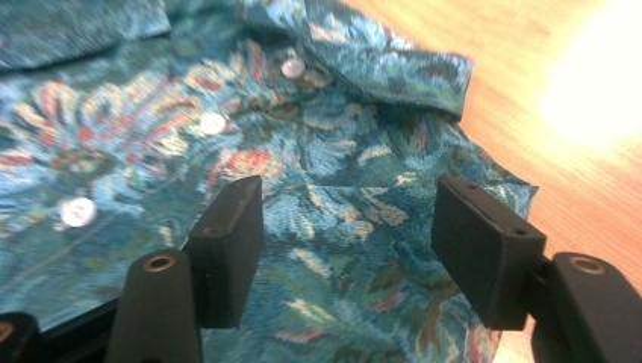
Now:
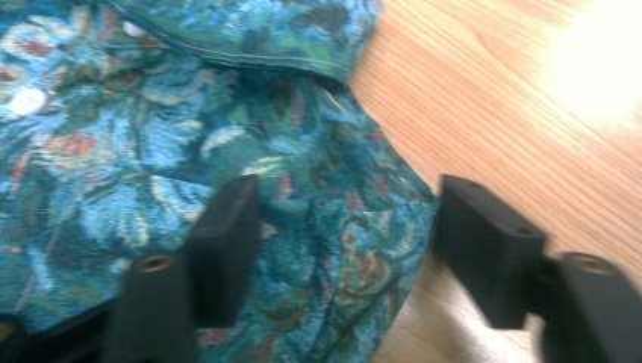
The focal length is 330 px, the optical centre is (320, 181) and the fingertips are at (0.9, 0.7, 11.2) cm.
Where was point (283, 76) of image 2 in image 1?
[408, 111]
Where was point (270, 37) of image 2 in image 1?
[407, 83]
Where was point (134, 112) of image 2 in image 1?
[299, 134]
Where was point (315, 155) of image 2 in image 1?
[438, 170]
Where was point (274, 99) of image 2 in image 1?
[402, 128]
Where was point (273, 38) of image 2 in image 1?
[409, 84]
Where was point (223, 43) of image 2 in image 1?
[376, 86]
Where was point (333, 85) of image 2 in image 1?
[451, 119]
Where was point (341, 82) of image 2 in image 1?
[457, 117]
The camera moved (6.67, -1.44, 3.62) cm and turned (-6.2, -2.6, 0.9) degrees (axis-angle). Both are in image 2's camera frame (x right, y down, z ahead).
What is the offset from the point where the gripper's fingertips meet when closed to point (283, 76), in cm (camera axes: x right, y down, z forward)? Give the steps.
Match in image 1: (408, 111)
Lens distortion: small
With the camera's turn undone = (408, 111) rotated by (6.2, 2.6, -0.9) degrees = (426, 70)
Parallax in x = 426 - 283 = 143 px
Pixels from centre = 426 - 320 = 106 px
Depth = (focal length * move right - pixels from centre * move ahead) / parallax = (330 * 6.67 - 106 * 3.62) / 143 = (2201.1 - 383.72) / 143 = 1817.38 / 143 = 12.7 cm
Right of the camera = (x - centre x) * depth / focal length = (283 - 320) * 12.7 / 330 = -1.4 cm
Down from the camera = (y - centre y) * depth / focal length = (76 - 181) * 12.7 / 330 = -4.0 cm
Offset = (right, down, depth) - fingertips = (-1.4, -4.0, 12.7) - (0.9, 0.7, 11.2) = (-2.3, -4.7, 1.5) cm
Between the fingers? no
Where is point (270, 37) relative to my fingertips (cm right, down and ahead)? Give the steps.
Match in image 1: (407, 83)
Lens distortion: small
With the camera's turn undone = (407, 83) rotated by (6.2, 2.6, -0.9) degrees = (425, 39)
Parallax in x = 425 - 270 = 155 px
Pixels from centre = 425 - 320 = 105 px
Depth = (focal length * move right - pixels from centre * move ahead) / parallax = (330 * 6.67 - 105 * 3.62) / 155 = (2201.1 - 380.1) / 155 = 1821 / 155 = 11.7 cm
Right of the camera = (x - centre x) * depth / focal length = (270 - 320) * 11.7 / 330 = -1.8 cm
Down from the camera = (y - centre y) * depth / focal length = (37 - 181) * 11.7 / 330 = -5.1 cm
Offset = (right, down, depth) - fingertips = (-1.8, -5.1, 11.7) - (0.9, 0.7, 11.2) = (-2.7, -5.8, 0.5) cm
Between the fingers? no
